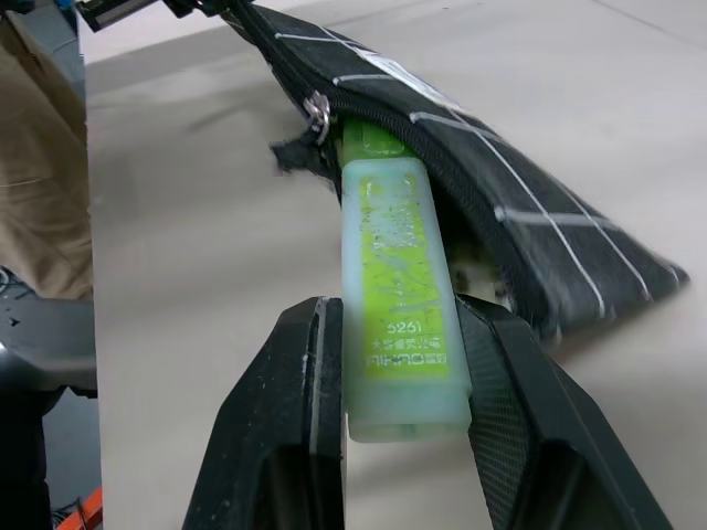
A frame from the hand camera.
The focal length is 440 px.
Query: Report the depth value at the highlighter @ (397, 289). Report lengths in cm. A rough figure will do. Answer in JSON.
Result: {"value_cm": 9}
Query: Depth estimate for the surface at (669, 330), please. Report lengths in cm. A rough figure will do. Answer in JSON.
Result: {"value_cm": 16}
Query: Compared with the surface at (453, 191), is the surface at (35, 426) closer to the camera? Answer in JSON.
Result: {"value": false}
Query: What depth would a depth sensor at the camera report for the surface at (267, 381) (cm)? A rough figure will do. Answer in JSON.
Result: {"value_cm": 6}
